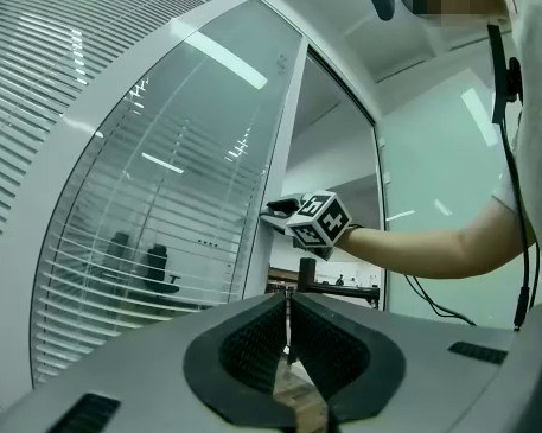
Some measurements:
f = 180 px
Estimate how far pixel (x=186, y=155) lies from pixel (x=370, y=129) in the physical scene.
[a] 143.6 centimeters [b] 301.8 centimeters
[a] 143.6 centimeters
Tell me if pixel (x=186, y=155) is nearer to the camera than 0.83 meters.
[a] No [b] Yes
[b] Yes
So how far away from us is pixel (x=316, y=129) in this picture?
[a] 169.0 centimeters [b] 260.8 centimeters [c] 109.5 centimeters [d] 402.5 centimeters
[b] 260.8 centimeters
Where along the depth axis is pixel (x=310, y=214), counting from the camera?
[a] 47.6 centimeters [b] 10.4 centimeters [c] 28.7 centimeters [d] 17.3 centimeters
[c] 28.7 centimeters
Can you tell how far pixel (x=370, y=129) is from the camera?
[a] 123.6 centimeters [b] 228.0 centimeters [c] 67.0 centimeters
[a] 123.6 centimeters
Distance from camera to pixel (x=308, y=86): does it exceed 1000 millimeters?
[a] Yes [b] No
[a] Yes
